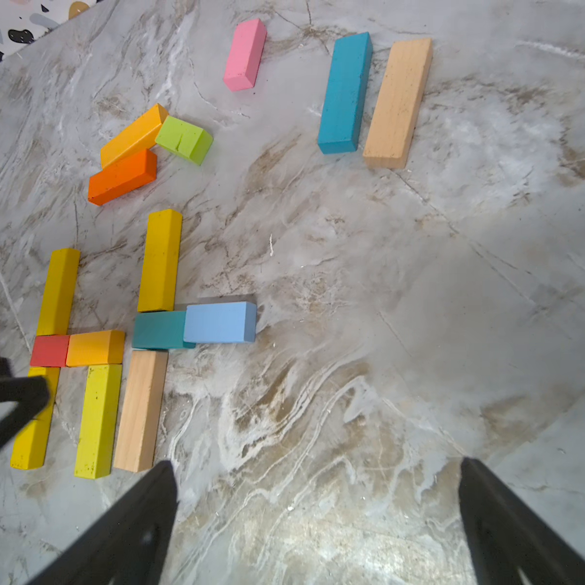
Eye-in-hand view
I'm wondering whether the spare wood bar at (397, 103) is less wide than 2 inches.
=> yes
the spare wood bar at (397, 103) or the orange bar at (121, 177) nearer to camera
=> The spare wood bar, I think.
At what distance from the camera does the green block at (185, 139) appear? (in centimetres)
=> 32.0 centimetres, roughly.
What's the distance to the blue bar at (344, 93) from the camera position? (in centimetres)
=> Estimated at 25.9 centimetres.
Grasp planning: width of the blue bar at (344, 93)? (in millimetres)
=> That'd be about 33 millimetres.
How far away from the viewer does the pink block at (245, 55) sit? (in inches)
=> I'd estimate 12.3 inches.
